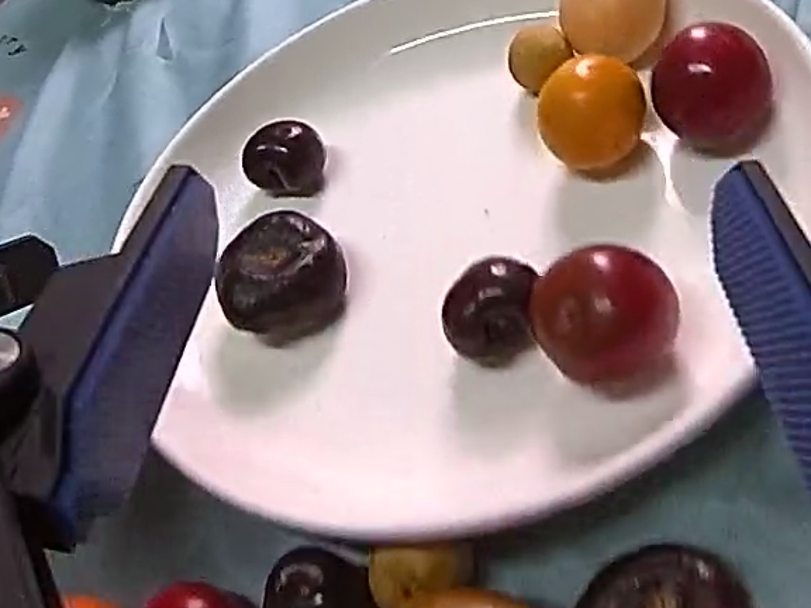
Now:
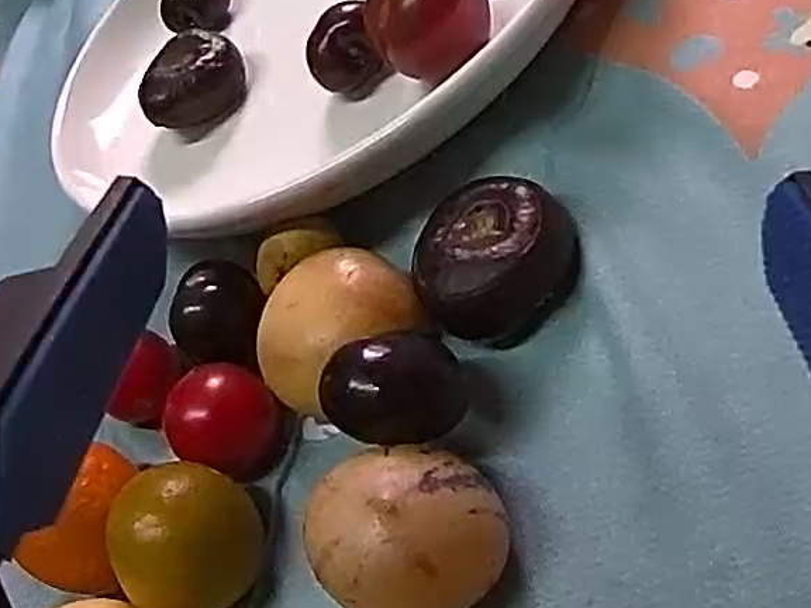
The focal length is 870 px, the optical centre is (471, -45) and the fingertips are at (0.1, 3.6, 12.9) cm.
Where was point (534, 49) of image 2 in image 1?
[730, 390]
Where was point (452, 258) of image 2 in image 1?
out of view
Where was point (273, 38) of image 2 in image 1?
[379, 232]
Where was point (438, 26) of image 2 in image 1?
[626, 342]
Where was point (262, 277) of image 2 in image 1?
[379, 590]
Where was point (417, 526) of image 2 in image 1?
out of view
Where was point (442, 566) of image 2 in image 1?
out of view
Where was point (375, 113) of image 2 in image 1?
[514, 397]
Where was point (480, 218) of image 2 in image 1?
[659, 597]
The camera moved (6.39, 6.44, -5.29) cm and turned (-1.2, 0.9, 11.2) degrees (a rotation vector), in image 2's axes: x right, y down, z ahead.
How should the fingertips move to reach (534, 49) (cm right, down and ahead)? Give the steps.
Match in image 1: (730, 390)
Lens distortion: too large to triangulate
Estimated depth ~ 25.0 cm
Right of the camera = (x - centre x) * depth / focal length = (534 - 471) * 25.0 / 870 = 1.8 cm
Down from the camera = (y - centre y) * depth / focal length = (49 - (-45)) * 25.0 / 870 = 2.7 cm
Offset = (right, down, depth) - fingertips = (1.8, 2.7, 25.0) - (0.1, 3.6, 12.9) = (1.7, -0.9, 12.1) cm
Between the fingers? no
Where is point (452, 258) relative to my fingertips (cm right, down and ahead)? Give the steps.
Match in image 1: out of view, so can't triangulate
Estimated depth ~ 19.8 cm
Right of the camera ~ -0.4 cm
Down from the camera ~ 7.2 cm
Offset = (right, down, depth) - fingertips = (-0.4, 7.2, 19.8) - (0.1, 3.6, 12.9) = (-0.5, 3.6, 6.9) cm
Between the fingers? no
